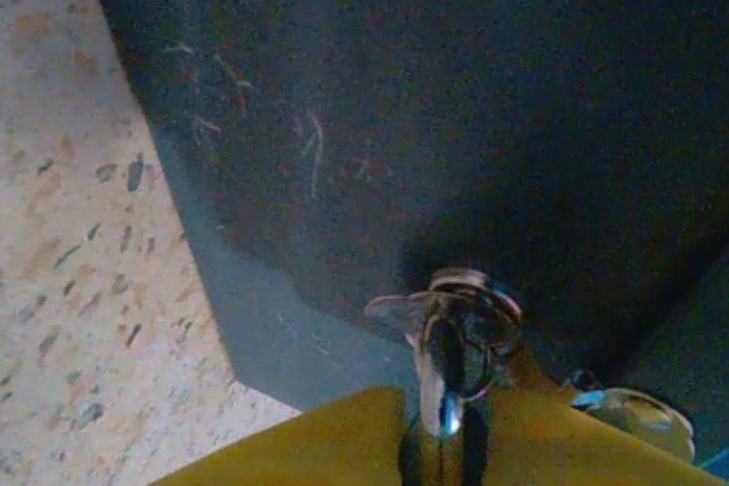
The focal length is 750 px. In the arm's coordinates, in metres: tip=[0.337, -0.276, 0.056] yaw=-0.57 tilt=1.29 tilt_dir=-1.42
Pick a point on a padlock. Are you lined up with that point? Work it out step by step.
Padlock: at (446, 339)
Going straight down, the gripper lands at: (133, 286)
Gap right in the image ≈ 0.010 m
Gap up in the image ≈ 0.018 m (measured parallel to the ground, though from here the point appears below the landing spot)
Image right, in the arm's axes = (cos(yaw), sin(yaw)) = (cos(-0.57), sin(-0.57)) = (0.842, -0.540)
Image up, in the arm's axes = (-sin(yaw), cos(yaw)) = (0.540, 0.842)
Move = gap right * image right + gap up * image up = 0.010 * (0.842, -0.540) + 0.018 * (0.540, 0.842) = (0.018, 0.010) m
New position = tip + move = (0.337, -0.276) + (0.018, 0.010) = (0.355, -0.266) m
Distance to move = sqrt(0.018^2 + 0.010^2) = 0.021 m
Lined up (within 0.02 m)? 0.021 >= 0.02, so no
